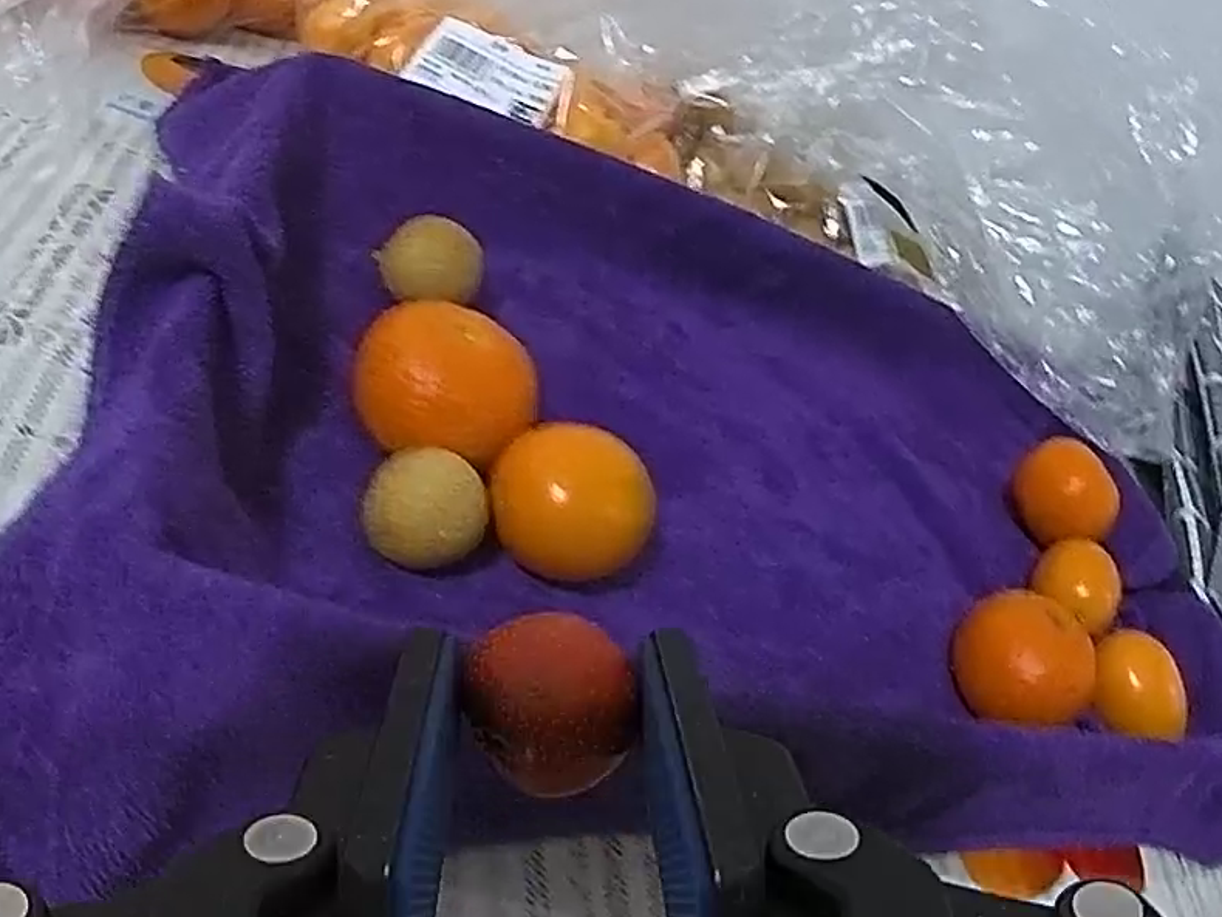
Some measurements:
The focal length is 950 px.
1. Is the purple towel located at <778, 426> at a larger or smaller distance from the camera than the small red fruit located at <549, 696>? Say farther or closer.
farther
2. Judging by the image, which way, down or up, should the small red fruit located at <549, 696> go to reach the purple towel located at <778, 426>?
up
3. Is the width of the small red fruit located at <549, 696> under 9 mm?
no
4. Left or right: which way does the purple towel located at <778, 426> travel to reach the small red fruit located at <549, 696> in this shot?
left
